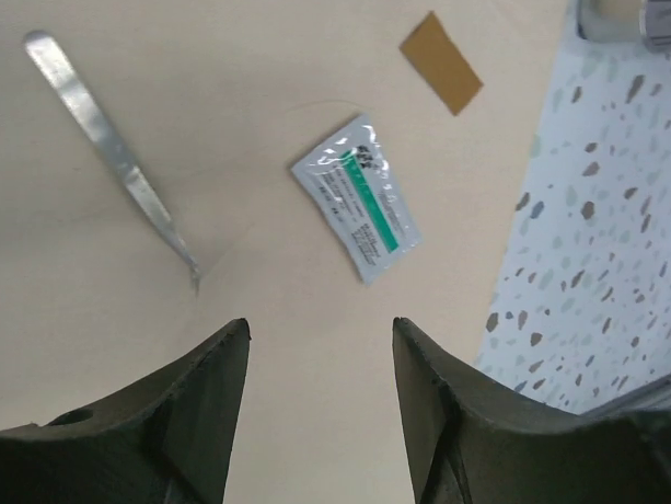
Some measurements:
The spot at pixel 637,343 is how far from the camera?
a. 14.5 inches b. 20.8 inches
b. 20.8 inches
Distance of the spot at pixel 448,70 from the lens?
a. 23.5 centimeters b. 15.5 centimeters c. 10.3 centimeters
a. 23.5 centimeters
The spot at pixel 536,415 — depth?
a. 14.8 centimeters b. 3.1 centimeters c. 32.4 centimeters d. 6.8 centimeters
d. 6.8 centimeters
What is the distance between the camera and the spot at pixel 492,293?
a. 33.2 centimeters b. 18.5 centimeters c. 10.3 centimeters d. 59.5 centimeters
a. 33.2 centimeters
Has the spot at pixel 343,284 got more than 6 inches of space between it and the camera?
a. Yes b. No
a. Yes
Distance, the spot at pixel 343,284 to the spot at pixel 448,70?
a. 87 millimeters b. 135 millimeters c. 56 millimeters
b. 135 millimeters
